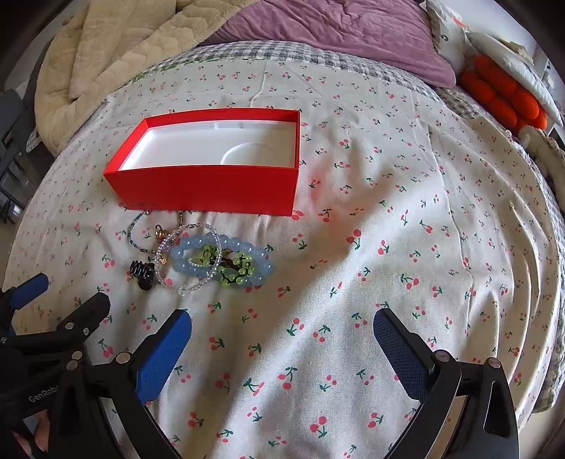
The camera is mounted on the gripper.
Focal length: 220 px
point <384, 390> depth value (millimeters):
127
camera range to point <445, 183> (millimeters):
229
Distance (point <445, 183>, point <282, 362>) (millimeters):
295
